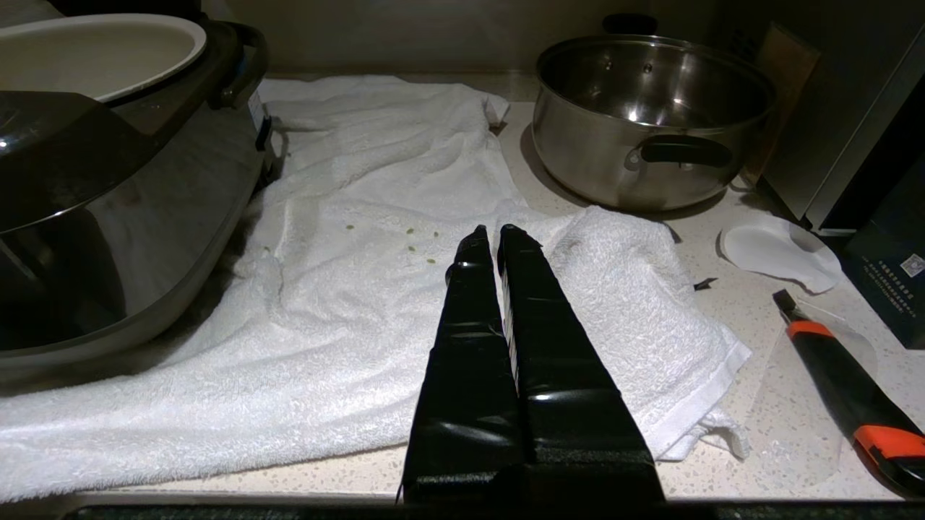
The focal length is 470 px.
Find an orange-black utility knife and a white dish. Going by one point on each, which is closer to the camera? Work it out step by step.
Orange-black utility knife: pixel (871, 419), depth ≈ 32.6 cm
White dish: pixel (97, 55), depth ≈ 46.3 cm
Compare the depths: 32.6 < 46.3
Closer: orange-black utility knife
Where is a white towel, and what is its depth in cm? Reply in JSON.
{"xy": [284, 385], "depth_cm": 33.1}
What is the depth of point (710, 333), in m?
0.338
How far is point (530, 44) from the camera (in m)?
0.682
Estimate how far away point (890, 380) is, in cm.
37.6
